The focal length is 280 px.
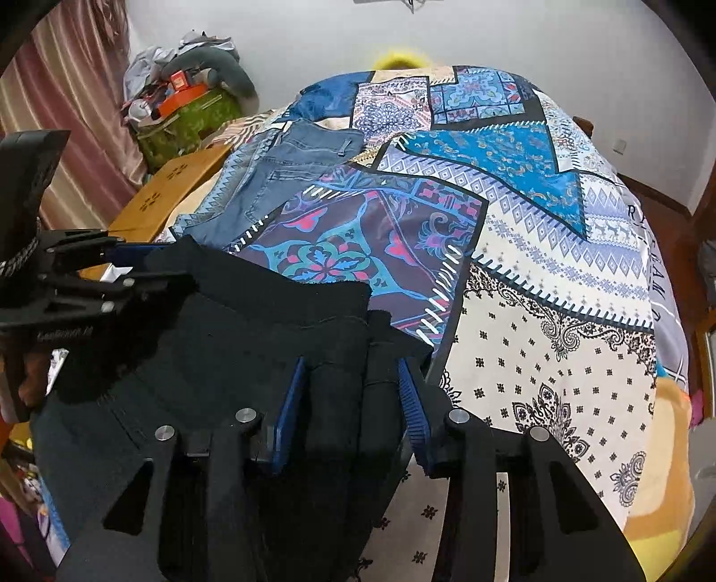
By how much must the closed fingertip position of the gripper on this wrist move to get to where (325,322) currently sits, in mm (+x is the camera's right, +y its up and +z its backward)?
(-13, 24, -8)

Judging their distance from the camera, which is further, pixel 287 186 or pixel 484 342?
pixel 287 186

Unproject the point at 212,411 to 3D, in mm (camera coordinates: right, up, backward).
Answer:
(-69, -57, -118)

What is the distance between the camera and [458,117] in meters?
0.429

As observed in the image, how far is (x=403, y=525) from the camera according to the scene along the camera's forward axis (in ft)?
0.308

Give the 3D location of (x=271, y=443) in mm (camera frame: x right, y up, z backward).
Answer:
(-21, -40, -65)

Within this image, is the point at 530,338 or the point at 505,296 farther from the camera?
the point at 505,296

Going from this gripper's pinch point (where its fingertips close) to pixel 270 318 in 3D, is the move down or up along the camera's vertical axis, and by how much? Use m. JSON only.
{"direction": "up", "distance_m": 0.024}

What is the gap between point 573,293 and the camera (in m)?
0.209

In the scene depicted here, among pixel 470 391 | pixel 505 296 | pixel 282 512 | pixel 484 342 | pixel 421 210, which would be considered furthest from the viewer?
pixel 421 210

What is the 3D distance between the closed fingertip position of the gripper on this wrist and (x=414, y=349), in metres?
0.034

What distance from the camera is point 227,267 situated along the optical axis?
0.565ft

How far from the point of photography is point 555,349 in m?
0.185

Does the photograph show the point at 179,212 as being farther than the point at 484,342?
Yes

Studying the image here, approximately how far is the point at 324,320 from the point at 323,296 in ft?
0.052

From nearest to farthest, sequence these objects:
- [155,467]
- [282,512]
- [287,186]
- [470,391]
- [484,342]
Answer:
1. [155,467]
2. [282,512]
3. [470,391]
4. [484,342]
5. [287,186]

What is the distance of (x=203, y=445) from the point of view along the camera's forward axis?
0.205ft

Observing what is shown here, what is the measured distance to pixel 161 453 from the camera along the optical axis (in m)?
0.053

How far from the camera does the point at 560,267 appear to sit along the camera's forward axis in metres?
0.224

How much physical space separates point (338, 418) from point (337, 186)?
0.234 m

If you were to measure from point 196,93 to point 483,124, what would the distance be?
1459 millimetres

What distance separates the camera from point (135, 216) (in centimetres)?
56.5

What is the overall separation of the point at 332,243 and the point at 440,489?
20.0 cm

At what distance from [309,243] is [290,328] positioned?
0.367 feet

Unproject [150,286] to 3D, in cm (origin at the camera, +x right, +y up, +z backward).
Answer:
(-12.0, 0.7, -13.5)

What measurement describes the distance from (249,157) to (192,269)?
432 mm

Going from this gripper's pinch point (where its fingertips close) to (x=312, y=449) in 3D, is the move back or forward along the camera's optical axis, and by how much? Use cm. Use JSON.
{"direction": "back", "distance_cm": 3.6}
